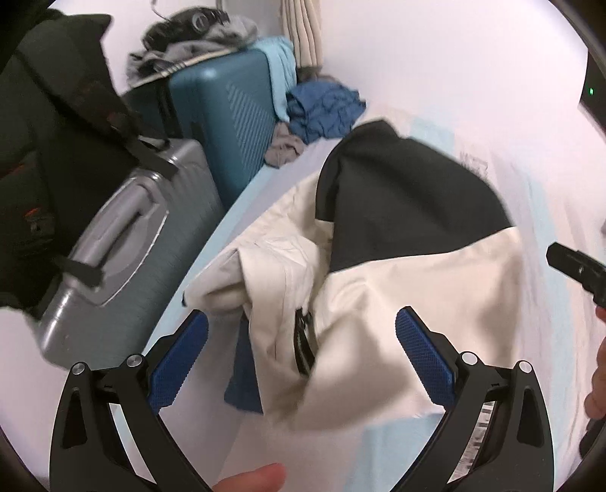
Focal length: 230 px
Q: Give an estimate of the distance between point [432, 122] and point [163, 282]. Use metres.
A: Looks like 0.910 metres.
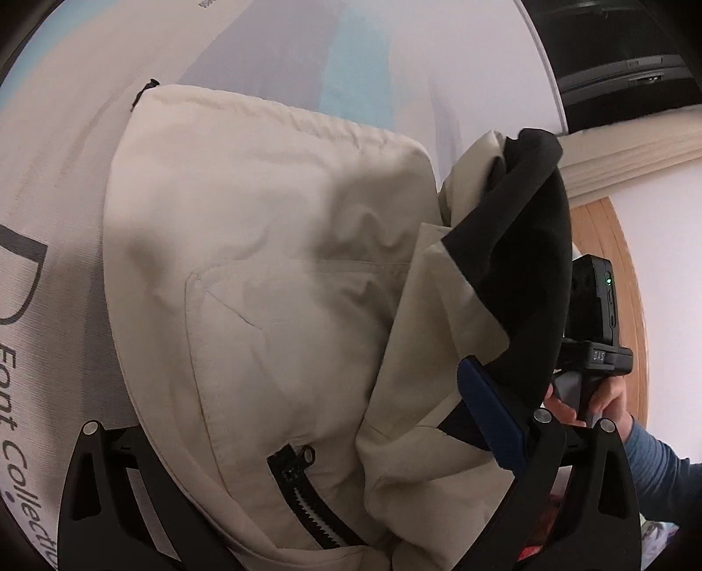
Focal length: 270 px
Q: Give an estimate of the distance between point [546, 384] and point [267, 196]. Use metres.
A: Looks like 0.163 metres.
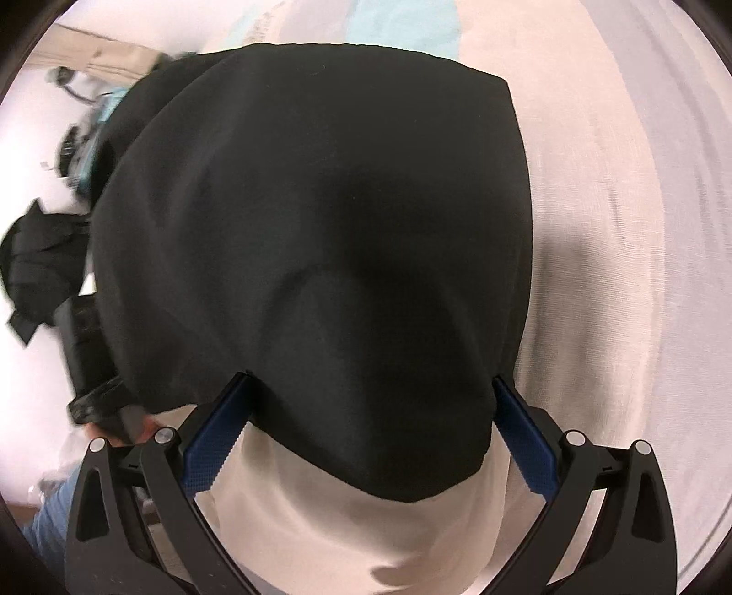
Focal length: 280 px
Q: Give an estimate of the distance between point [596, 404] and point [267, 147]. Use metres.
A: Looks like 0.219 metres.
